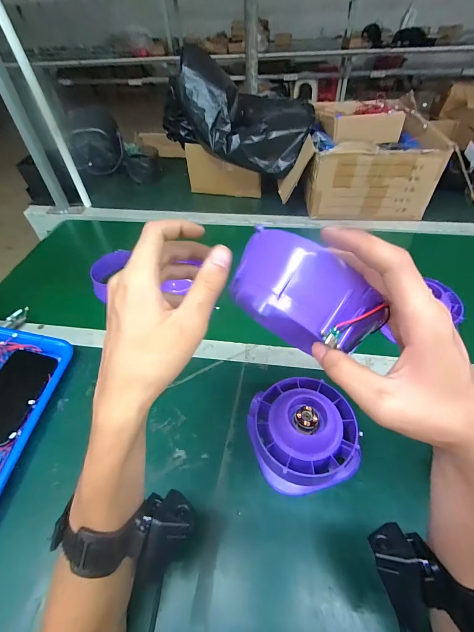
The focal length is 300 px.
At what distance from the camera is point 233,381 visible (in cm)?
47.8

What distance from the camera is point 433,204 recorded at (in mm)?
867

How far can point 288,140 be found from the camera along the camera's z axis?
746mm

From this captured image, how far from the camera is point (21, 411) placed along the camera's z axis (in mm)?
431

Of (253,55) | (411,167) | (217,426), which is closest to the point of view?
(217,426)

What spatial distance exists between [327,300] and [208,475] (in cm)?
30.6

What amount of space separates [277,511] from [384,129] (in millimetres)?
887

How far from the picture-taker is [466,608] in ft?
0.670

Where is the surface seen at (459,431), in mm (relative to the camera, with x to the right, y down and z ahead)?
(128, 66, 169)

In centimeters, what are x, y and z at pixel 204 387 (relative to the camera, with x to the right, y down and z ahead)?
(-5.3, 11.5, 47.6)

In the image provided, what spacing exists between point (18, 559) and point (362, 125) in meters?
1.050

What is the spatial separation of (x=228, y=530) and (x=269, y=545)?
0.162 feet

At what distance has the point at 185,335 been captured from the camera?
19.7cm

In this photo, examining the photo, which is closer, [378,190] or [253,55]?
[378,190]

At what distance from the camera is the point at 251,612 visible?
30.6 centimetres

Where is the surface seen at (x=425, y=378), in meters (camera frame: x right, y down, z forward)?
(0.107, 0.035, 0.167)

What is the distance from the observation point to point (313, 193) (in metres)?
0.741

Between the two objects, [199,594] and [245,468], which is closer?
[199,594]

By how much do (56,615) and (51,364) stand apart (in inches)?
13.02

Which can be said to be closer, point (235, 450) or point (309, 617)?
point (309, 617)

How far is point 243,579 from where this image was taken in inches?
12.69

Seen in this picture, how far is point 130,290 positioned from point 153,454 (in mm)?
295

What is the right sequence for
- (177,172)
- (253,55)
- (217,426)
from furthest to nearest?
(253,55) > (177,172) > (217,426)
